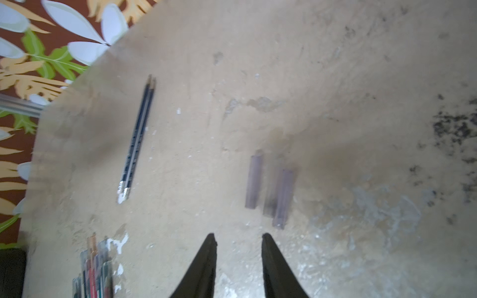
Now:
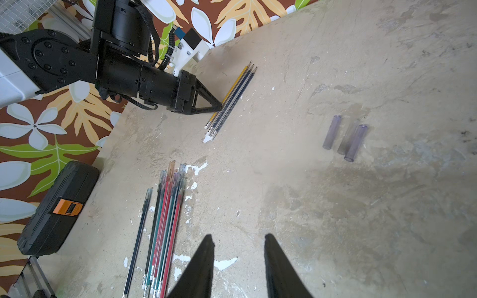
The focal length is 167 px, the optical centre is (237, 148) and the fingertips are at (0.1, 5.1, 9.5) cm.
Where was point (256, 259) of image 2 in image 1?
out of view
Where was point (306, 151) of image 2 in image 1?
[229, 211]
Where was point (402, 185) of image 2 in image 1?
[347, 262]
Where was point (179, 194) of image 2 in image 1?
[104, 286]
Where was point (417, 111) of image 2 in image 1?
[351, 136]
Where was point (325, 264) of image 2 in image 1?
out of view
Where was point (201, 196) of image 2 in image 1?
[130, 285]
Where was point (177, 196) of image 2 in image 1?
[103, 291]
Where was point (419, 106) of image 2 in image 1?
[353, 127]
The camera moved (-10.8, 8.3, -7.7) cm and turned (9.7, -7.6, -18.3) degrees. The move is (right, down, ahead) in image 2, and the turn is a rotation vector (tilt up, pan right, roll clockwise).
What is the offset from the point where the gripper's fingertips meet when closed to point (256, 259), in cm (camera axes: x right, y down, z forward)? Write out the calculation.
In image 1: out of view, so can't triangulate
Estimated depth ~ 21.1 cm
Right of the camera ~ 2.3 cm
Down from the camera ~ 13.1 cm
Offset = (right, down, depth) - fingertips = (2.3, 13.1, 21.1) - (0.1, 5.1, 9.5) = (2.2, 8.0, 11.6) cm
Would closing now pinch that exact spot? no
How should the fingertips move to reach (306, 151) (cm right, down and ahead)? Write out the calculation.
In image 1: (229, 211)
Lens distortion: small
Without the rotation = (229, 211) rotated by (-9.7, 7.6, 18.3) degrees = (225, 242)
Disparity in y = 242 - 151 = 91 px
Pixels from centre = 242 - 148 = 94 px
Depth = (focal length * move down - pixels from centre * move ahead) / disparity = (167 * 8.3 - 94 * (-7.7)) / 91 = (1386.1 - (-723.8)) / 91 = 2109.9 / 91 = 23.2 cm
Right of the camera = (x - centre x) * depth / focal length = (306 - 237) * 23.2 / 167 = 9.6 cm
Down from the camera = (y - centre y) * depth / focal length = (151 - 148) * 23.2 / 167 = 0.4 cm
Offset = (right, down, depth) - fingertips = (9.6, 0.4, 23.2) - (0.1, 5.1, 9.5) = (9.5, -4.7, 13.7) cm
Would closing now pinch that exact spot? no
